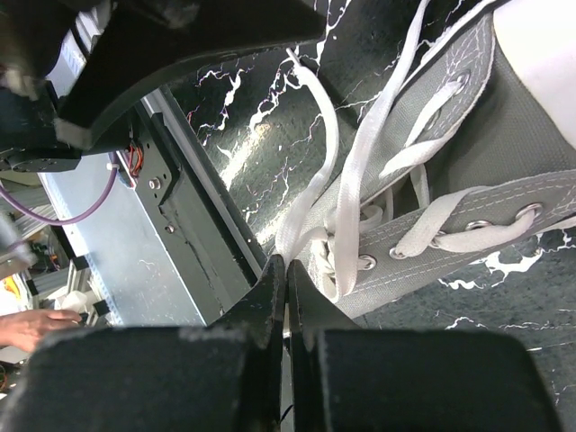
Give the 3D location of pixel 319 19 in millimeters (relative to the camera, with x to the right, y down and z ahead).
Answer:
(13, -95, 165)

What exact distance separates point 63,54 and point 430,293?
568 mm

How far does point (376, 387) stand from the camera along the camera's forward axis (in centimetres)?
3.1

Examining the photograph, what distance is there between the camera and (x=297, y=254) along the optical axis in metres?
0.154

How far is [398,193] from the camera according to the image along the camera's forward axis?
0.152m

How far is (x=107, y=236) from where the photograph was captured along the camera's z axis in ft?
1.929

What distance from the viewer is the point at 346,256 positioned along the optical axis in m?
0.151

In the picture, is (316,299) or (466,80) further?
(466,80)

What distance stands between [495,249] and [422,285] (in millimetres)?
34

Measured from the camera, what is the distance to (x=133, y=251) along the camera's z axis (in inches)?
20.59

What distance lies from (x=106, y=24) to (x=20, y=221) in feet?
8.356

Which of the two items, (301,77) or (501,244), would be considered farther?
(301,77)

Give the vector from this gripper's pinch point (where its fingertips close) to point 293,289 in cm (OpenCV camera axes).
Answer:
(0.2, 0.2, -4.3)

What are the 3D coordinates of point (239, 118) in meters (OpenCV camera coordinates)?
(-0.041, -0.081, 0.280)

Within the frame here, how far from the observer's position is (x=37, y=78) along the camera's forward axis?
0.093m

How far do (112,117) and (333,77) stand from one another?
0.133 m

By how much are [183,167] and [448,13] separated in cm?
27.2

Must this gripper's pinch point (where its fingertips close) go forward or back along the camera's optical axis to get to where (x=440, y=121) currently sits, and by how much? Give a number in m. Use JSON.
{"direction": "back", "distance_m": 0.019}

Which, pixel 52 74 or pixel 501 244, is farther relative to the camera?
pixel 52 74

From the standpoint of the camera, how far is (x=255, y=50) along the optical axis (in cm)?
15.0

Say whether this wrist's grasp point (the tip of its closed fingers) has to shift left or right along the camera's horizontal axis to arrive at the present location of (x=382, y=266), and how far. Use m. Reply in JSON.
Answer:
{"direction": "right", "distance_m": 0.041}

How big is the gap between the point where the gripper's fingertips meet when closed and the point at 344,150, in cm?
10.1

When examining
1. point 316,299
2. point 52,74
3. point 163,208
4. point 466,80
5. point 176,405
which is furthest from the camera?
point 52,74

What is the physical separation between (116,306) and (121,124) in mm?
432

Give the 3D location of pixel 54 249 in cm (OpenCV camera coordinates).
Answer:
(-191.3, 24.2, 281.4)

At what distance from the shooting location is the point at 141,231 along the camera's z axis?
47.8 cm

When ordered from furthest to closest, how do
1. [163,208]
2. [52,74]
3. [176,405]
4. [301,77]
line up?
[52,74]
[163,208]
[301,77]
[176,405]
